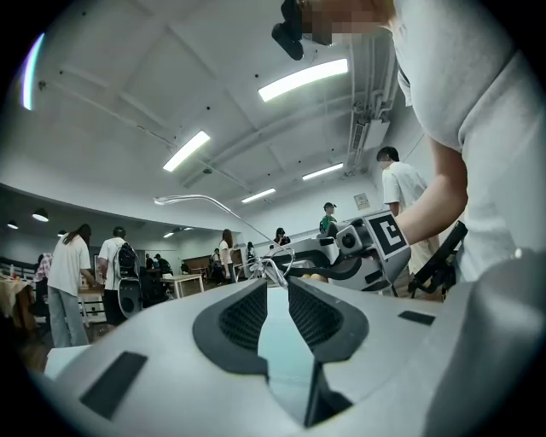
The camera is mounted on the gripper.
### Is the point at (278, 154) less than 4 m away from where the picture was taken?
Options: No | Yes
Yes

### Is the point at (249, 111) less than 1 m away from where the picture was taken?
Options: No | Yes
No

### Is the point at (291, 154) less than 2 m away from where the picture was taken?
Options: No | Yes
No

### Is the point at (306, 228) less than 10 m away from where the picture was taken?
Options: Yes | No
Yes

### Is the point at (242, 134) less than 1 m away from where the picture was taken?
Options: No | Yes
No

